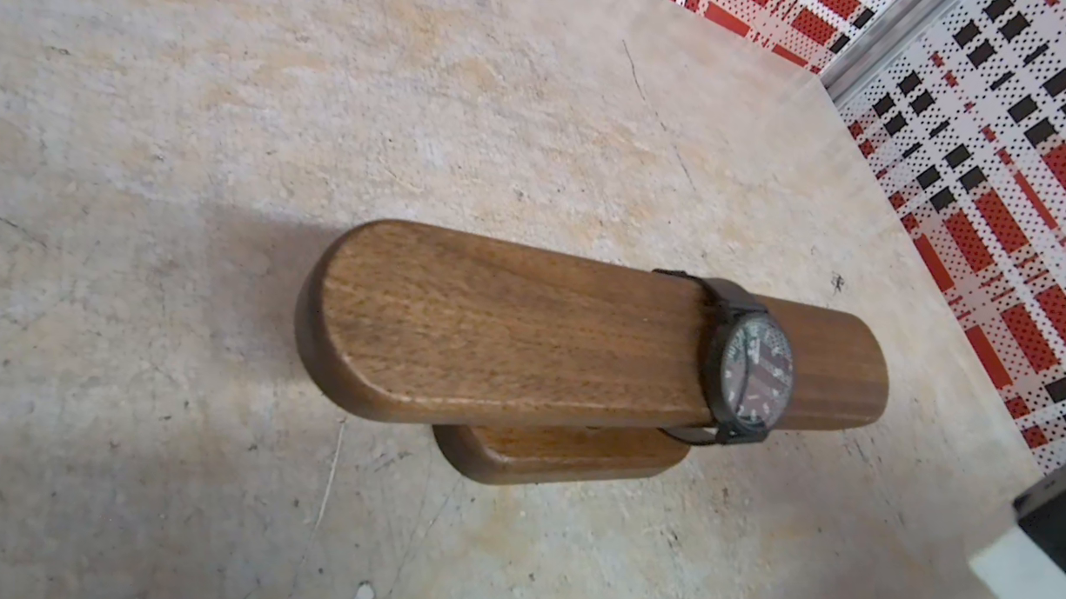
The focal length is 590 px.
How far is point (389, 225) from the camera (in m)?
0.150
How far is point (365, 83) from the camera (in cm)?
30.0
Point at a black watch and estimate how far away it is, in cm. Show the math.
Pixel: (746, 351)
Edges: (722, 279), (731, 443)
Size in the image = sqrt((731 - 722)^2 + (443 - 279)^2) = 164 px
Real size ≈ 5.6 cm
Depth = focal length * real size / size in the image = 590 * 5.6 / 164 = 20.1 cm
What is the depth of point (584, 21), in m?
0.461
